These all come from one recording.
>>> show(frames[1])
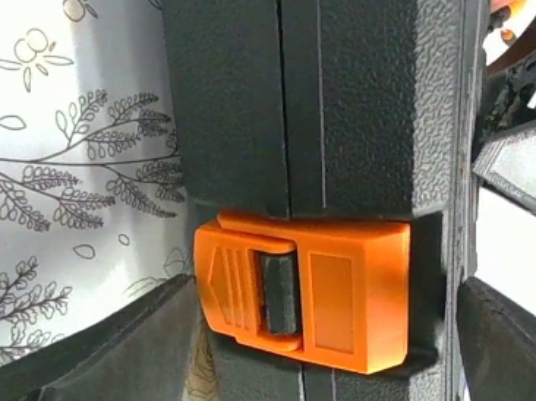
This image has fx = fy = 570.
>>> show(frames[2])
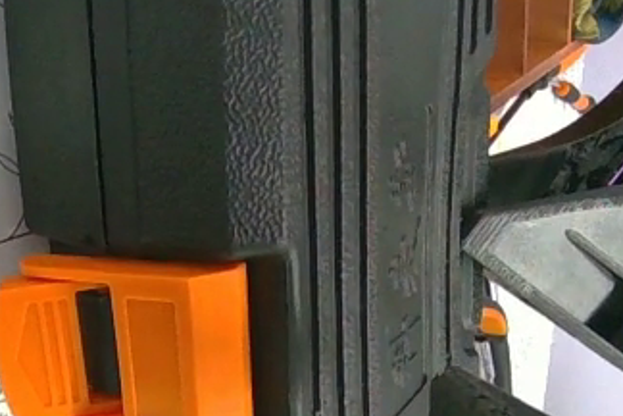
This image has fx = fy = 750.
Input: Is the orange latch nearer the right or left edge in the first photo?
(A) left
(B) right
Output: (B) right
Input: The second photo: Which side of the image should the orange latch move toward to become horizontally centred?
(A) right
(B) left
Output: (A) right
